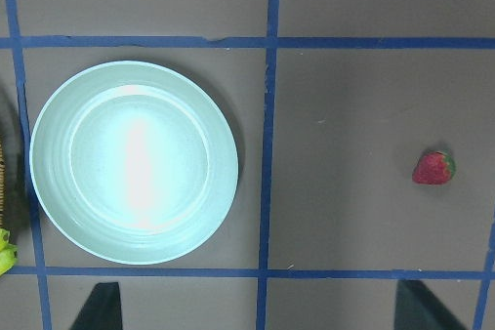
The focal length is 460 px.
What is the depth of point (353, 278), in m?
0.490
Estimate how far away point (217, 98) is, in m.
0.439
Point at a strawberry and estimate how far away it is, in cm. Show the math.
Pixel: (434, 168)
Edge pixels: (433, 151), (433, 184)
Apparent size = 184 - 151 = 33 px
Physical size: about 3.1 cm
Distance = focal length * physical size / apparent size = 460 * 3.1 / 33 = 43.2 cm
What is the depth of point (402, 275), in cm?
48.8
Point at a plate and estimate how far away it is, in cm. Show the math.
Pixel: (135, 160)
Edge pixels: (29, 162), (237, 162)
Apparent size = 237 - 29 = 208 px
Physical size: about 19.7 cm
Distance = focal length * physical size / apparent size = 460 * 19.7 / 208 = 43.6 cm
